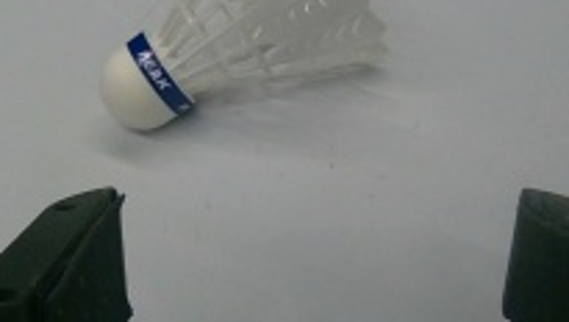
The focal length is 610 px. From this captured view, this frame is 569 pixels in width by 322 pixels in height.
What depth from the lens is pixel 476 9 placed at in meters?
0.20

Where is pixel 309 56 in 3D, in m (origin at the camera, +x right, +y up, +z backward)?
(0.007, 0.029, -0.171)

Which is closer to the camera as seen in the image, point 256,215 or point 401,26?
point 256,215

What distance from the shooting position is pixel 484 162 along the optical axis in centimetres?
16.0

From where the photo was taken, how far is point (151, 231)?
0.532 feet

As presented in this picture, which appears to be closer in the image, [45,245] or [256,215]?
[45,245]

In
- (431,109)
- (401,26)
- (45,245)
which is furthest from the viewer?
(401,26)

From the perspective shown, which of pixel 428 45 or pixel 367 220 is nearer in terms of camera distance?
pixel 367 220

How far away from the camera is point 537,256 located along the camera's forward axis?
90mm

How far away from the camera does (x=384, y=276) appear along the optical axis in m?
0.14

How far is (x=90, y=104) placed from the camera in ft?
0.67

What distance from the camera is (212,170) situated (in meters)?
0.17

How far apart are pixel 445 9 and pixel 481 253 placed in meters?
0.10

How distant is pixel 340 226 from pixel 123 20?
0.429 feet

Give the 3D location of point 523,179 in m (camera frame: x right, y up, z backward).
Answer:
(0.060, -0.005, -0.154)

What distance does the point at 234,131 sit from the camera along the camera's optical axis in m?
0.18

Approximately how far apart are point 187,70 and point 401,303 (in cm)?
8.7

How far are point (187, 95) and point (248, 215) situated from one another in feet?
0.14

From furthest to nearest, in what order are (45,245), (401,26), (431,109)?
(401,26)
(431,109)
(45,245)

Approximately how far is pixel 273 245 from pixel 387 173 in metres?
0.04

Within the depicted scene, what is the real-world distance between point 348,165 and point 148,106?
2.35 inches

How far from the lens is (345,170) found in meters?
0.17

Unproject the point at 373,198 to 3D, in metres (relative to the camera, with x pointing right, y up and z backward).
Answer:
(0.023, -0.010, -0.158)
